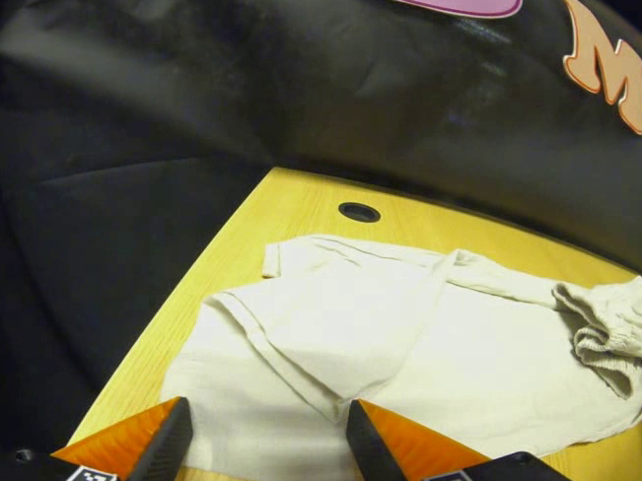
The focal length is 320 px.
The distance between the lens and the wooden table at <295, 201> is 382 mm.
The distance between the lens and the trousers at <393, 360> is 175 mm.
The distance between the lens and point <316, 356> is 166 mm.
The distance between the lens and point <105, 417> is 111 mm.
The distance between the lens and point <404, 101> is 371 mm.
